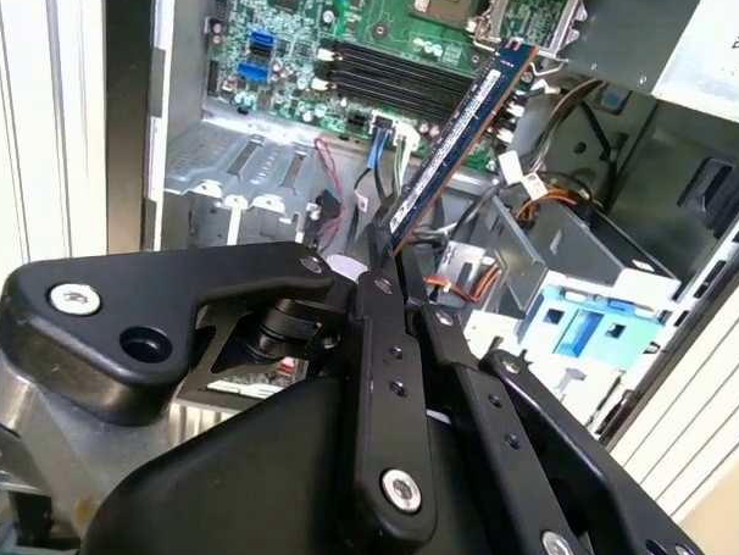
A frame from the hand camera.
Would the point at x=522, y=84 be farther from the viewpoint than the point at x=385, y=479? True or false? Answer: true
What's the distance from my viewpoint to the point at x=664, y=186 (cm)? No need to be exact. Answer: 36 cm
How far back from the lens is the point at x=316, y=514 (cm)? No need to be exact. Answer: 6 cm
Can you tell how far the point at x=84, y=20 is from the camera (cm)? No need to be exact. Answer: 36 cm
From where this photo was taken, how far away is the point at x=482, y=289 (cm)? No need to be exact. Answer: 40 cm
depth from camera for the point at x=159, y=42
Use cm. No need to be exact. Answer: 22 cm
